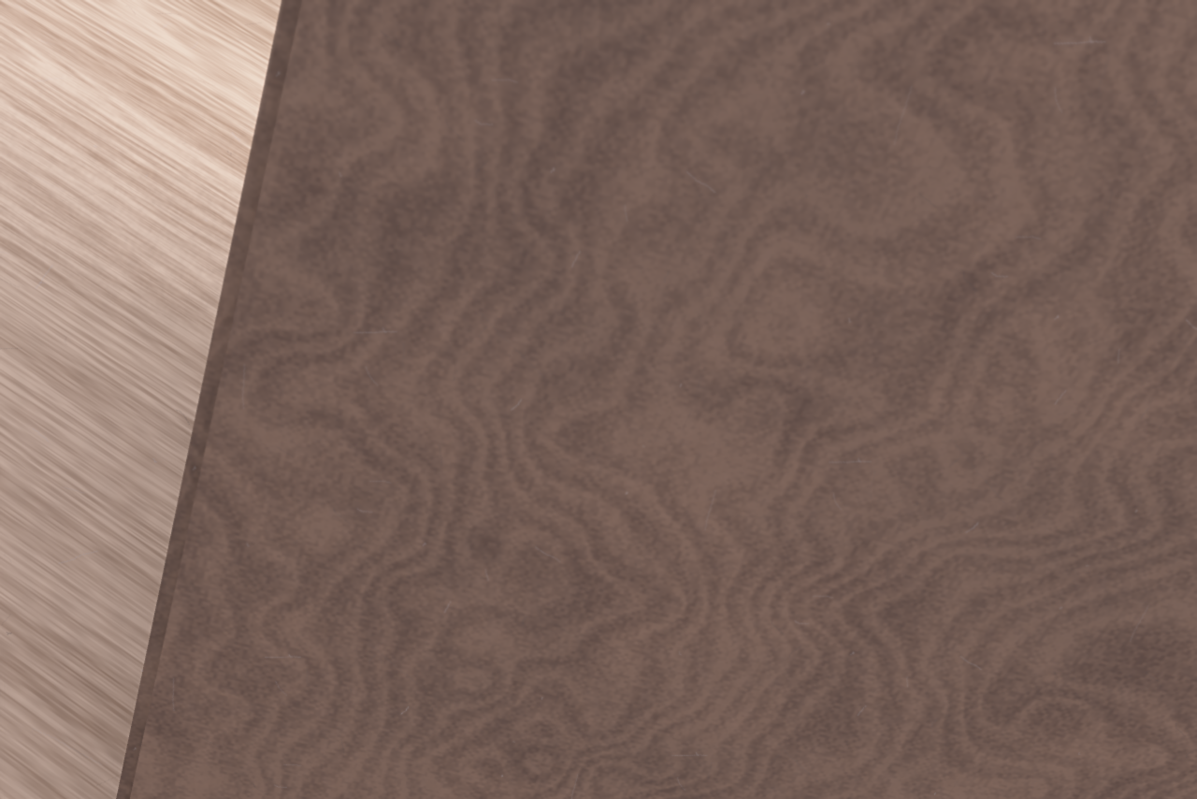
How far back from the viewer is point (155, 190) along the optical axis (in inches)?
32.20

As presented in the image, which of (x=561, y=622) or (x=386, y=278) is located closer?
(x=386, y=278)

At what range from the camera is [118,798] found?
39.9 cm

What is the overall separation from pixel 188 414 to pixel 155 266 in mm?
99

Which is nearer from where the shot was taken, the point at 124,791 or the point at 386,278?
the point at 386,278

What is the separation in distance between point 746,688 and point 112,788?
29.5 cm

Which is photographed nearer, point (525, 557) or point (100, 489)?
point (525, 557)

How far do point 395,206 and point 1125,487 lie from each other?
0.474ft

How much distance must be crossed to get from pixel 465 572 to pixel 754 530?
0.059m

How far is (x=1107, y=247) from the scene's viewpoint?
0.283m

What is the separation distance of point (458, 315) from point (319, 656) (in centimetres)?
9.6

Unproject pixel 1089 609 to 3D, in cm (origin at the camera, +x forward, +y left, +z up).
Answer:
(33.7, -9.8, -4.2)

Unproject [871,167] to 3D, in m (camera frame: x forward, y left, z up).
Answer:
(0.276, -0.044, 0.038)

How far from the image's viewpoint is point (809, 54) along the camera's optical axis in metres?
0.263

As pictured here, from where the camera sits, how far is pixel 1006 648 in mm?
345

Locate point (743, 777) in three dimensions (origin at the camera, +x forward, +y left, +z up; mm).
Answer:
(375, -32, -83)

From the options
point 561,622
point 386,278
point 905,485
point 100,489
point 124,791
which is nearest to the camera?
point 386,278

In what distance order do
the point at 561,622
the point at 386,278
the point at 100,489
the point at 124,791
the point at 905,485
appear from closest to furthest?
1. the point at 386,278
2. the point at 905,485
3. the point at 561,622
4. the point at 124,791
5. the point at 100,489

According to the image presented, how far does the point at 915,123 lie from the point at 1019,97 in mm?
17

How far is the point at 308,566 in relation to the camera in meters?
0.340

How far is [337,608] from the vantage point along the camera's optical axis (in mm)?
348

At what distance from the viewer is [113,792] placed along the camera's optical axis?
1.861 ft

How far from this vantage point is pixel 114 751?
22.80 inches
